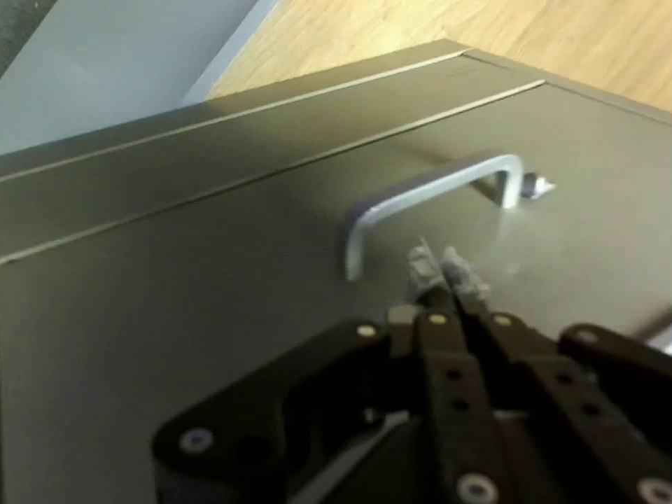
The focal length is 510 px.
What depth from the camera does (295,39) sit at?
401mm

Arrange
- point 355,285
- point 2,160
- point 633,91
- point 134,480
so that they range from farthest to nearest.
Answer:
point 633,91
point 2,160
point 355,285
point 134,480

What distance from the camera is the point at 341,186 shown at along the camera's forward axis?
270 mm

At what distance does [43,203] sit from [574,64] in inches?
21.85

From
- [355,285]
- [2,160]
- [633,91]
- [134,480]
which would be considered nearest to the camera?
[134,480]

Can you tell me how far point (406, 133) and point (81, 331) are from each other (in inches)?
8.23

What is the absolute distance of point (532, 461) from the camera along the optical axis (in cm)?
8.5

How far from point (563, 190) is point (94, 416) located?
226 mm

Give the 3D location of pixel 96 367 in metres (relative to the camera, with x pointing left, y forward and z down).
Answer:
(0.086, 0.184, 0.041)

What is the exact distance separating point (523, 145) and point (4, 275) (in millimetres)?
271

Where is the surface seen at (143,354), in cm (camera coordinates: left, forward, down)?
(7.0, 18.7, 3.7)

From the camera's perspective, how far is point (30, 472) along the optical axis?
153 mm

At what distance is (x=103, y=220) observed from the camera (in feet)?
0.847

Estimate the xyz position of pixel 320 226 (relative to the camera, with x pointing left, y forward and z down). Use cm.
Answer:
(0.7, 24.3, -1.2)

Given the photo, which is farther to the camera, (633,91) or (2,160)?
(633,91)

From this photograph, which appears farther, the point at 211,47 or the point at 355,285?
the point at 211,47

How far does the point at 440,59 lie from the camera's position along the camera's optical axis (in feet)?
1.372

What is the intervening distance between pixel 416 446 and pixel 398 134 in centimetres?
25.4

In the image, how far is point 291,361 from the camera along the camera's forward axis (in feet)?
0.354

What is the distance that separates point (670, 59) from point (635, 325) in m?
0.646

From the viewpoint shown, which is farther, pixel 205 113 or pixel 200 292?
pixel 205 113

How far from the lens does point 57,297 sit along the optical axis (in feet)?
0.707

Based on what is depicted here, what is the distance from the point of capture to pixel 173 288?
0.215m
